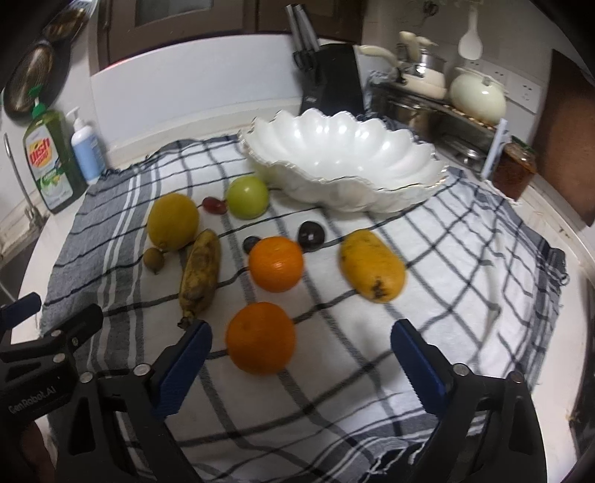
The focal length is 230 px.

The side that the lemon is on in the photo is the left.
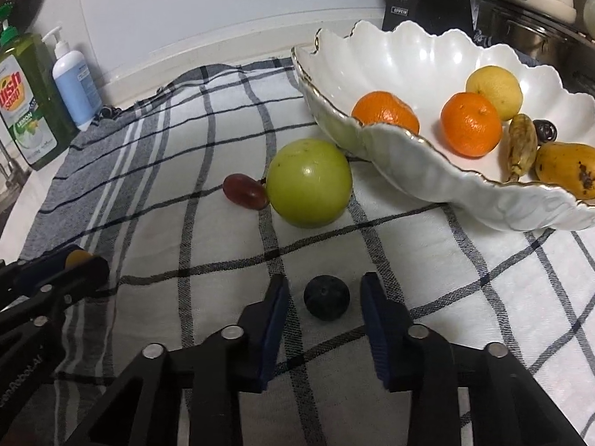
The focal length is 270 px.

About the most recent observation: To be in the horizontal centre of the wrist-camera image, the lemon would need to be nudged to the left.
